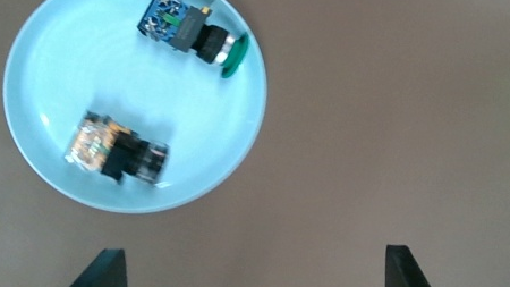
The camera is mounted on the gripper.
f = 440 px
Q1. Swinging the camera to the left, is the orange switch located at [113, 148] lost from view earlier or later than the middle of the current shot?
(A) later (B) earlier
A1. A

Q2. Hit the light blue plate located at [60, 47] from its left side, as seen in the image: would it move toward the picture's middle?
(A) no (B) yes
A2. B

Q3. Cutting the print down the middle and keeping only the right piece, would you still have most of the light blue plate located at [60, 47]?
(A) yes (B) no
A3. B

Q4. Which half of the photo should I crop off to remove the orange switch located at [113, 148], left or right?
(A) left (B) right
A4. A

